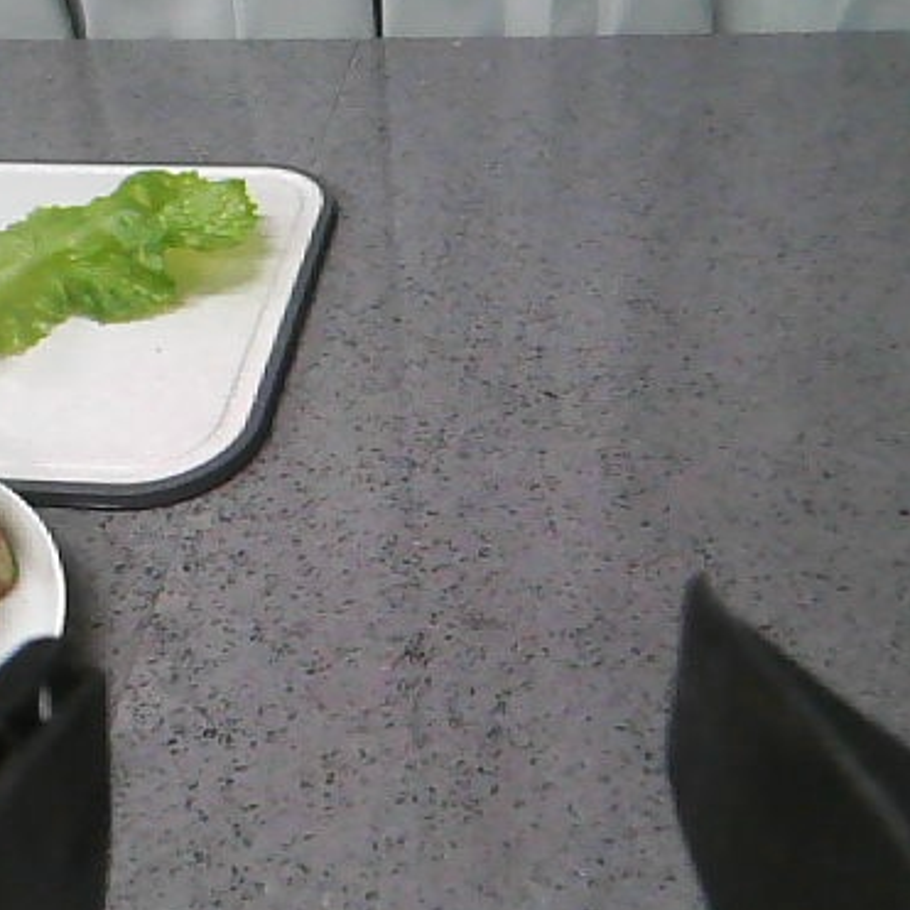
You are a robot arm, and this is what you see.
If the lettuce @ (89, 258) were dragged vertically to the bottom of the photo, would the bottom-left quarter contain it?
yes
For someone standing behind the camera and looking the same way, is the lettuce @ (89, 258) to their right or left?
left
